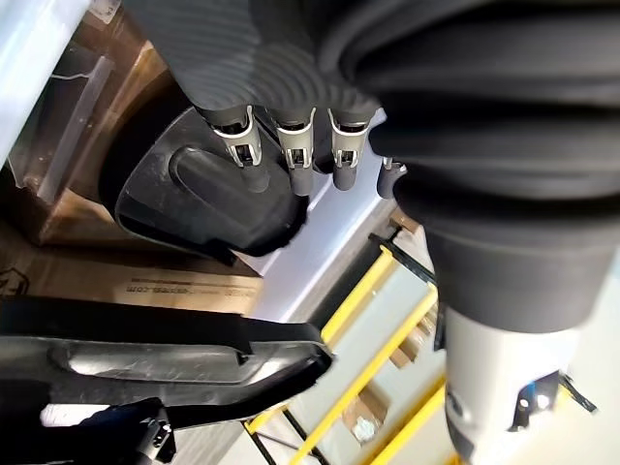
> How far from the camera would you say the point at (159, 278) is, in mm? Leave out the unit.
377
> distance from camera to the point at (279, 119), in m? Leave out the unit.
0.130
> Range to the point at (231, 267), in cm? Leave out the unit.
45.1
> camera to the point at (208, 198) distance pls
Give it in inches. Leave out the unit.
15.3
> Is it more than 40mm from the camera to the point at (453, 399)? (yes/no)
yes
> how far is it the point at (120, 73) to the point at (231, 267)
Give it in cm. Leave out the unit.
26.2
